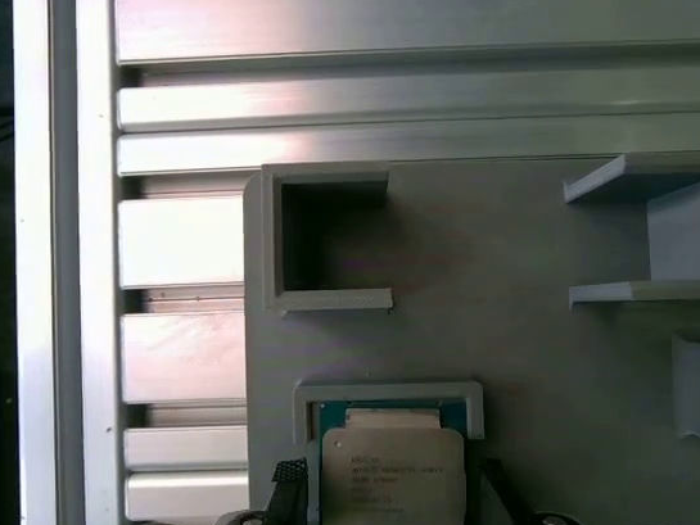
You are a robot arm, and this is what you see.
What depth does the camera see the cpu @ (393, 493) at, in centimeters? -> Roughly 14.9cm.
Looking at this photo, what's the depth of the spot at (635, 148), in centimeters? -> Roughly 17.6cm.
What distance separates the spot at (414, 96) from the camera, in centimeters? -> Roughly 18.0cm.
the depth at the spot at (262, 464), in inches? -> Roughly 6.5in.
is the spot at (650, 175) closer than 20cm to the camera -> Yes.
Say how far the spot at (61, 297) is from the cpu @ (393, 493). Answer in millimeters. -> Roughly 132mm.
